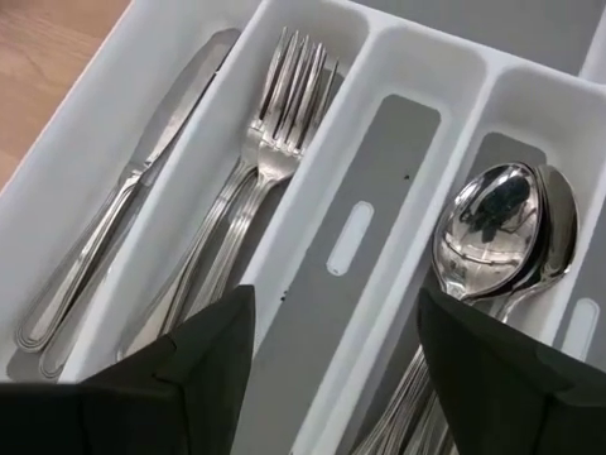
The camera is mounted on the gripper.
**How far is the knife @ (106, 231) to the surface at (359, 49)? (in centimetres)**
16.3 centimetres

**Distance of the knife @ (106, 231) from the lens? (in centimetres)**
21.8 centimetres

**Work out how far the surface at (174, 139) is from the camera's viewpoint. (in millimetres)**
232 millimetres

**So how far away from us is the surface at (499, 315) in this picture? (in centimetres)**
17.5 centimetres

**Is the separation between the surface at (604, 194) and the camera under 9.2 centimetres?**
no

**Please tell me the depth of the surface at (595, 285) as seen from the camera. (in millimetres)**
196 millimetres

